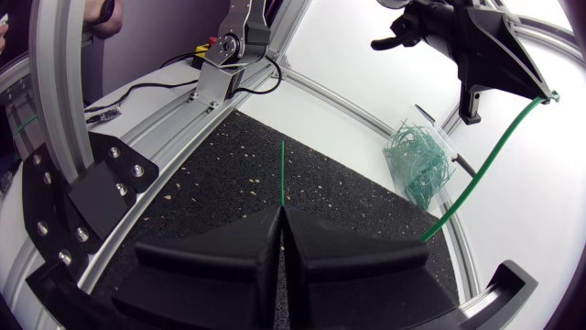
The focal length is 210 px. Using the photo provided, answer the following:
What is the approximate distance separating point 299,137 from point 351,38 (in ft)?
1.420

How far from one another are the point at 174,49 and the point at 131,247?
5.701ft

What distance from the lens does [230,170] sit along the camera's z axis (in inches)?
10.74

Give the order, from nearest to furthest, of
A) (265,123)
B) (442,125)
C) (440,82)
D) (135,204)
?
(135,204) < (265,123) < (440,82) < (442,125)

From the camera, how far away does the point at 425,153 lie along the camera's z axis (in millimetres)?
394

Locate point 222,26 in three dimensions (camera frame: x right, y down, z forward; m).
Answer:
(-0.096, -0.201, 0.271)

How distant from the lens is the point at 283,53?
63.7 cm

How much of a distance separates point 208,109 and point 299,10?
0.477m

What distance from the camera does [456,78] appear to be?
557 millimetres

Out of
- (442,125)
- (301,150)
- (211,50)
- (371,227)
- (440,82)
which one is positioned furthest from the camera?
(442,125)

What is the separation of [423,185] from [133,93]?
0.655 metres

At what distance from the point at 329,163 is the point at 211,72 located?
0.872 ft

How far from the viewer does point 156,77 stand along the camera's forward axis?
1.241 ft

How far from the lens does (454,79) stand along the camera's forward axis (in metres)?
0.561

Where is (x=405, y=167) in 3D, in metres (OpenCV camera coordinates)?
(0.302, 0.032, 0.459)

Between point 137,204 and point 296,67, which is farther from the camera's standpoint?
point 296,67

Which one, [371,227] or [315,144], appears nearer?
[371,227]

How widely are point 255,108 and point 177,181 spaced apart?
27.1 centimetres

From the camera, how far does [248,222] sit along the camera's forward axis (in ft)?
0.239

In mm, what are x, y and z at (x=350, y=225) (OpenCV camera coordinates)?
(99, 108, 291)

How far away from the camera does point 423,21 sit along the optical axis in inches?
5.73

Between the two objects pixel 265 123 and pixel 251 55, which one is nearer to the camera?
pixel 251 55

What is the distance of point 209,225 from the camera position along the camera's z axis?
0.665ft
